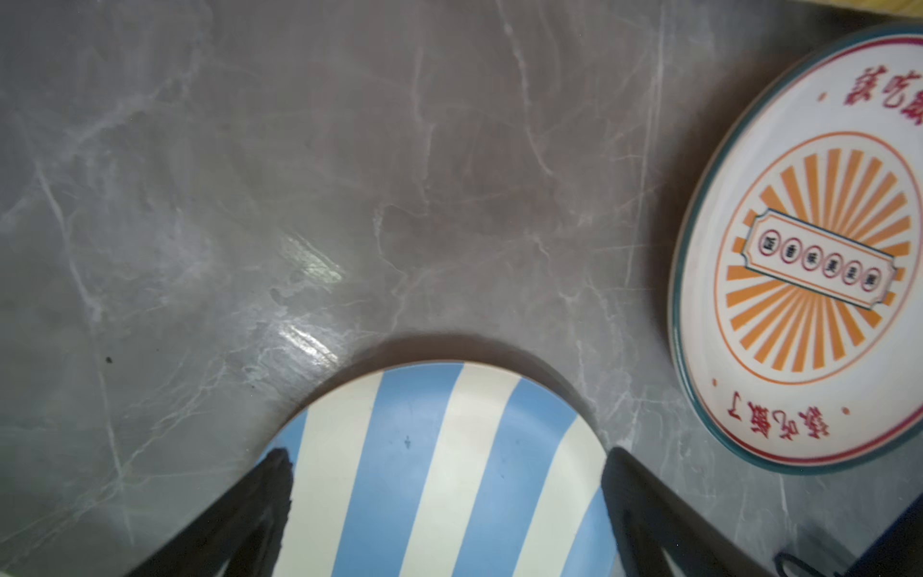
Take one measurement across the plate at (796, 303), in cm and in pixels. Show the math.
Physical span ≈ 18.4 cm
Edges: (795, 67), (795, 472)
Apparent span = 472 − 67 = 405 px
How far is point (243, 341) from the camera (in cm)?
14.8
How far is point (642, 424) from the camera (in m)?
0.183
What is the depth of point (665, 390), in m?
0.181
